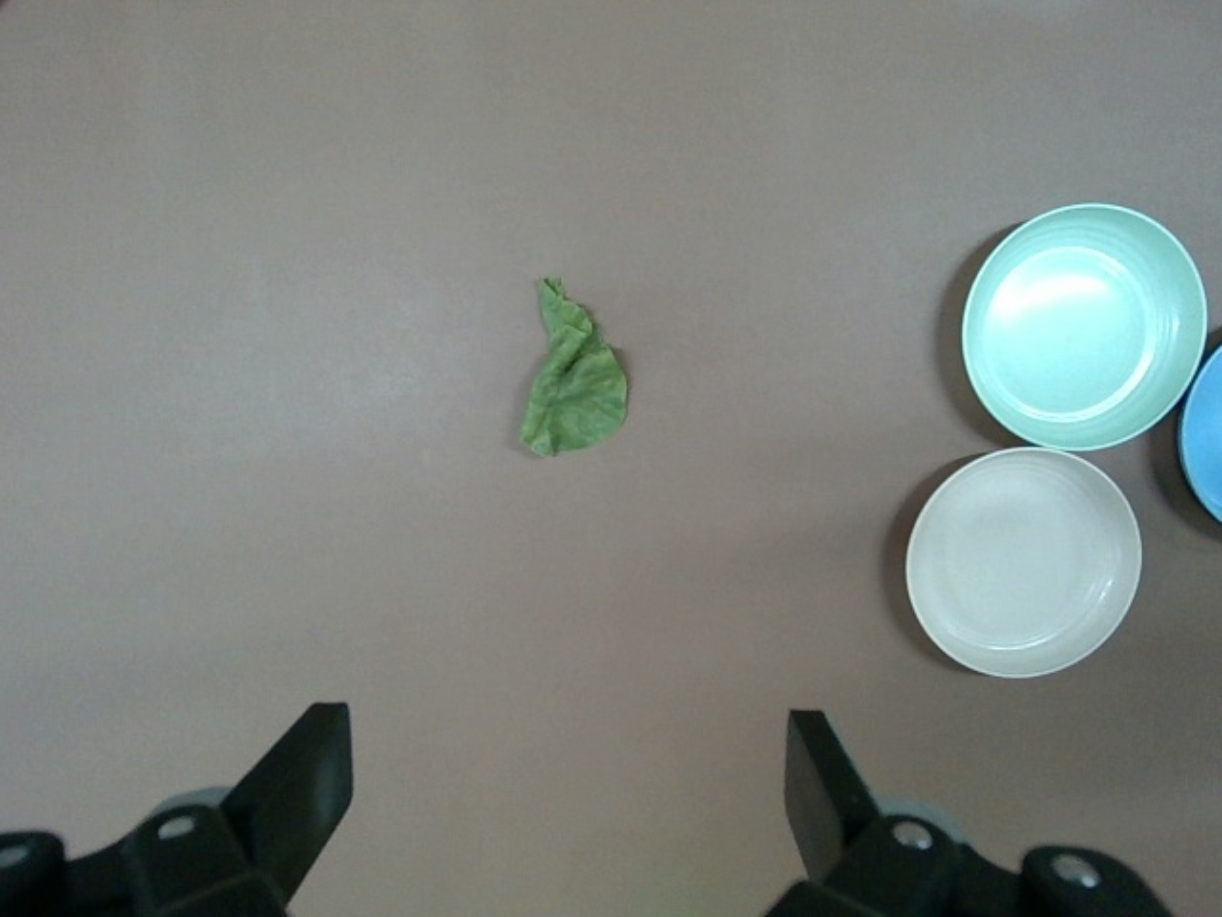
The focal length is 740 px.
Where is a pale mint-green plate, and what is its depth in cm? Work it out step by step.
Position in the image: (1083, 316)
Edges: (1084, 205), (1084, 449)
Size in pixels = 449 - 205 = 244 px
Actual size ≈ 19.7 cm
Distance from the camera = focal length × actual size / size in pixels = 740 × 19.7 / 244 = 59.7 cm
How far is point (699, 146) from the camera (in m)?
0.61
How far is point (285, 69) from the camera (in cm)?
60.1
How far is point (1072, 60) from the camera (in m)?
0.60
